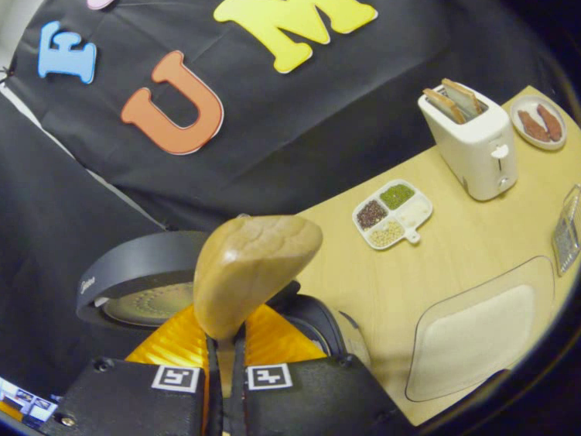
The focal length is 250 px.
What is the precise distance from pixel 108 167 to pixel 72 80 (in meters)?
0.401

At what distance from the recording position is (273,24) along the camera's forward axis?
45.1 centimetres

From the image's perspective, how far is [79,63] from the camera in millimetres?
424

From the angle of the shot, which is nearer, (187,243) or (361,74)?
(187,243)

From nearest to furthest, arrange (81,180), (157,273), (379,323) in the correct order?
(157,273) < (379,323) < (81,180)

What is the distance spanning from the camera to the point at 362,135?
0.635 metres

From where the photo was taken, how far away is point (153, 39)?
17.06 inches

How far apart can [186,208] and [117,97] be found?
0.506 m

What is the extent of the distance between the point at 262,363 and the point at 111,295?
143 mm

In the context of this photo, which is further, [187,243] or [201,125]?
[201,125]

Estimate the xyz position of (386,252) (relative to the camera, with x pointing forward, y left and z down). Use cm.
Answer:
(48.6, -20.3, 8.2)

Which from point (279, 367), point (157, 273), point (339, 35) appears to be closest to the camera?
point (279, 367)

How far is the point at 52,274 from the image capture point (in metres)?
0.458

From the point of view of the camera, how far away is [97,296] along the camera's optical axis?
0.145 m

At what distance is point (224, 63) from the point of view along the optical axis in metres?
0.520

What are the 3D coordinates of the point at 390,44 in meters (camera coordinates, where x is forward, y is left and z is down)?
(0.452, -0.308, -0.475)

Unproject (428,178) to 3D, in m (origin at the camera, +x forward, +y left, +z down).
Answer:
(0.525, -0.340, -0.094)

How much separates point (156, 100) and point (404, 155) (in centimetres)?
75.1

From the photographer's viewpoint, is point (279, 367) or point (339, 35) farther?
point (339, 35)

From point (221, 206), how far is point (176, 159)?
236 mm

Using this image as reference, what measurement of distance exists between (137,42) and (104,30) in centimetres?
14.9

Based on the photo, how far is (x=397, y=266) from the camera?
0.448 meters

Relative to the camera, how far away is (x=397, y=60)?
48.0cm
